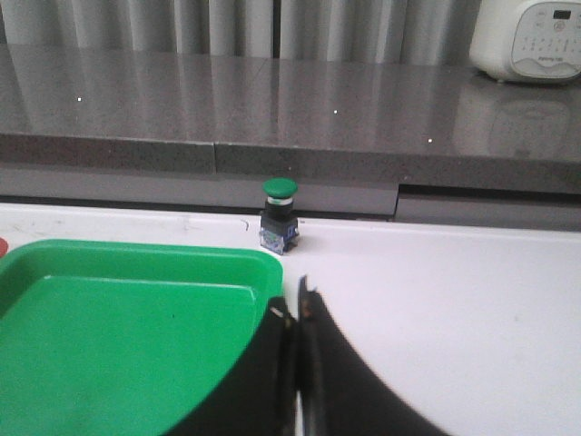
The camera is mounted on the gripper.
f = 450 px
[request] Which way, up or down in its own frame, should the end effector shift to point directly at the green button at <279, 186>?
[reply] You'd move down.
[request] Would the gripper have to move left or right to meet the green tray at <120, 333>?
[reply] Looks like left.
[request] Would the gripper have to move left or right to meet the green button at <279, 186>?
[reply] Looks like left.
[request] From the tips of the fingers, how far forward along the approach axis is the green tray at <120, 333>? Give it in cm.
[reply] Close to 21.5 centimeters.
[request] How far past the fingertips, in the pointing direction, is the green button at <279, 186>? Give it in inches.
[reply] Approximately 14.0 inches.
